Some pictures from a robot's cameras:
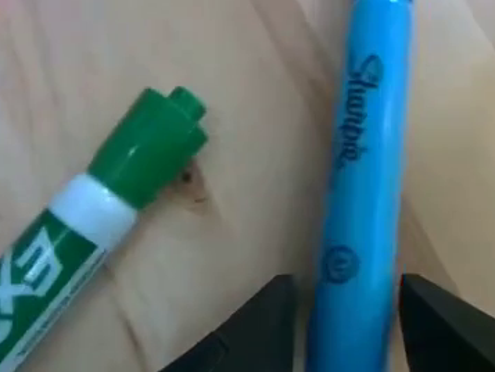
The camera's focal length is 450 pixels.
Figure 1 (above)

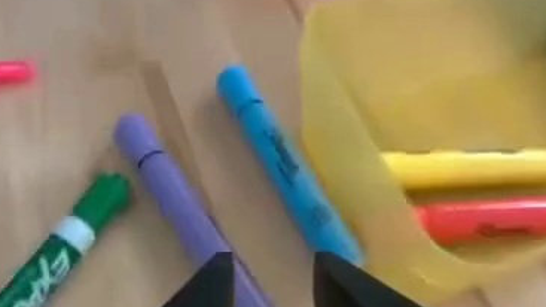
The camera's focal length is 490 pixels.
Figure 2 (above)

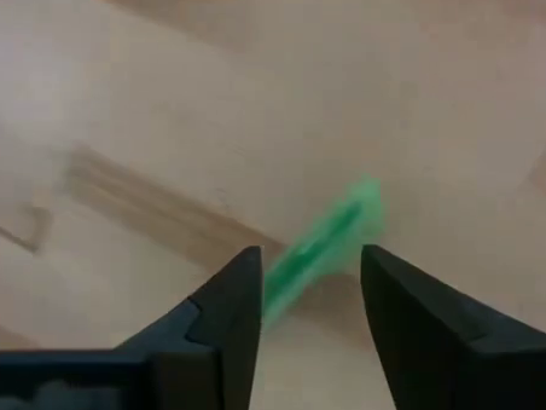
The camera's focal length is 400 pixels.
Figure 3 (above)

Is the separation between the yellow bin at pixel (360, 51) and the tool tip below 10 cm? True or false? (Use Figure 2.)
false
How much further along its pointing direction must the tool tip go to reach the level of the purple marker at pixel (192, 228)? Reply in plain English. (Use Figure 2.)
9.1 cm in the pointing direction.
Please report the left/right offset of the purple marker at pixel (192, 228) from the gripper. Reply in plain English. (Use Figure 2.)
That's 2.9 cm to the left.
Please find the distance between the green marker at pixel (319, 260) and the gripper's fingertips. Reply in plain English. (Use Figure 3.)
0.5 cm away.
